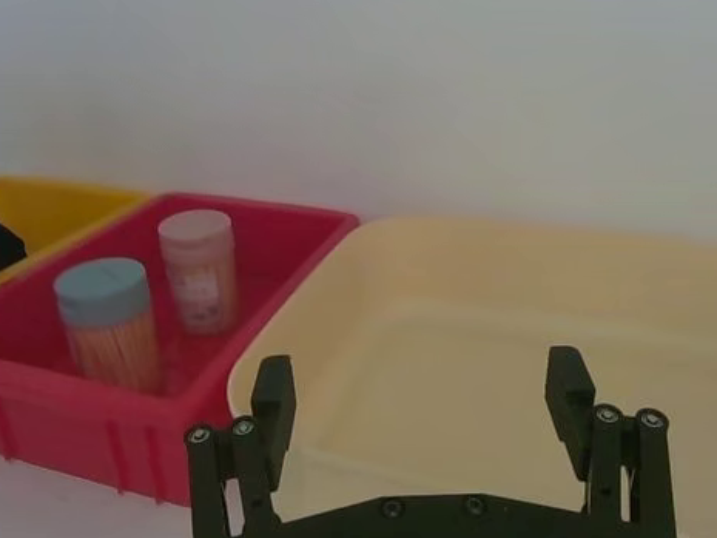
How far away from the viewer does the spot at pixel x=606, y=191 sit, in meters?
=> approx. 0.410 meters
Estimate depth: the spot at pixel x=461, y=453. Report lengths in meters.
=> approx. 0.346 meters
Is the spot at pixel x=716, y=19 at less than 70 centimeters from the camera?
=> yes
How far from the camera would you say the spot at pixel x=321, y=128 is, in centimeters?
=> approx. 46.7 centimeters
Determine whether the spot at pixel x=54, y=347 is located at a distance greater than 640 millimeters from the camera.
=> no
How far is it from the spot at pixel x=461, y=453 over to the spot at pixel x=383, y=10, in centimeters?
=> approx. 29.3 centimeters
